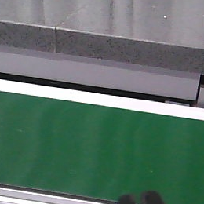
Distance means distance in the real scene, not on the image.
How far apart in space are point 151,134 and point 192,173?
67 mm

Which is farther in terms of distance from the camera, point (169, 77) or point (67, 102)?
point (169, 77)

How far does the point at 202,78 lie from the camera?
578 mm

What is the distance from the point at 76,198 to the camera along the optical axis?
28.3 cm

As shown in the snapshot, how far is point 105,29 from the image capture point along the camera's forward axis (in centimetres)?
58.8

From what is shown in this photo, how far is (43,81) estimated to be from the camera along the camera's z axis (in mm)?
628

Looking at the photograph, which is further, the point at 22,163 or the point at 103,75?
the point at 103,75

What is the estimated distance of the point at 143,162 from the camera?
32.6cm

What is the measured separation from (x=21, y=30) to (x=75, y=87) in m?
0.12

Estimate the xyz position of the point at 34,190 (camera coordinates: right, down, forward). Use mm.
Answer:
(-49, 65, 289)

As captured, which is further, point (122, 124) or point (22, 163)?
point (122, 124)

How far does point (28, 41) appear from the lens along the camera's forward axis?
0.59 meters

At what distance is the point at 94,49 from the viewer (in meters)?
0.57

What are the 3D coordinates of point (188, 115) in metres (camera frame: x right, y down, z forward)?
(0.128, 0.020, 0.560)

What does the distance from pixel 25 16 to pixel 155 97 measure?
0.24 m

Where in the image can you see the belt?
(85, 146)

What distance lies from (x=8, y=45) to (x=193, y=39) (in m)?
0.28

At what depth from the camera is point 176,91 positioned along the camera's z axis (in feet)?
1.93
